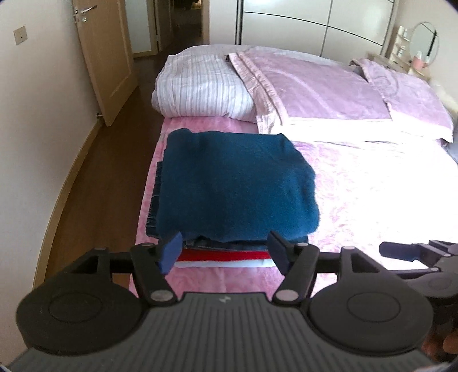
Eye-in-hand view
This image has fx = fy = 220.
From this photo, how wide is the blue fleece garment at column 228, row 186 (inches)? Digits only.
10.3
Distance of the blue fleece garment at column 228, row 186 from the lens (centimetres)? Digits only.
34.4
